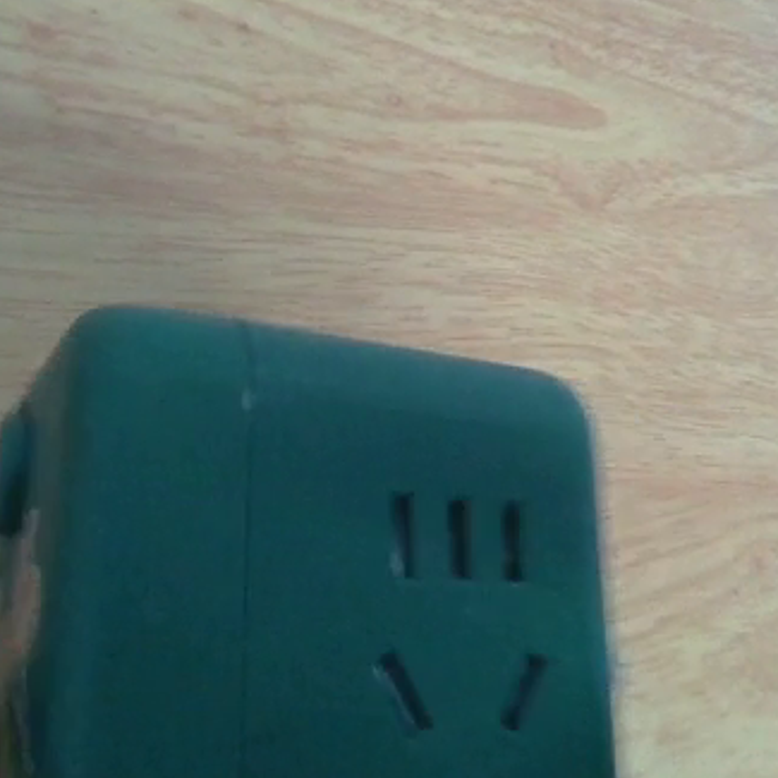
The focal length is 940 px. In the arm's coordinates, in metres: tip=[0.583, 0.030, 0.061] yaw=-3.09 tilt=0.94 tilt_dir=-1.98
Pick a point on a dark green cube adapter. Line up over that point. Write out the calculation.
Dark green cube adapter: pixel (312, 628)
Where the gripper would land: (403, 710)
Error right in the image ≈ -0.017 m
Error up in the image ≈ 0.006 m
Image right, in the arm's axes = (cos(yaw), sin(yaw)) = (cos(-3.09), sin(-3.09)) = (-0.999, -0.052)
Image up, in the arm's axes = (-sin(yaw), cos(yaw)) = (0.052, -0.999)
Move = error right × image right + error up × image up = -0.017 × (-0.999, -0.052) + 0.006 × (0.052, -0.999) = (0.017, -0.005) m
Target = tip + move = (0.583, 0.030) + (0.017, -0.005) = (0.600, 0.025) m
Distance to move = √(0.017² + (-0.005)²) = 0.018 m
Lined up before the move (within 0.02 m)? 0.018 < 0.02, so yes
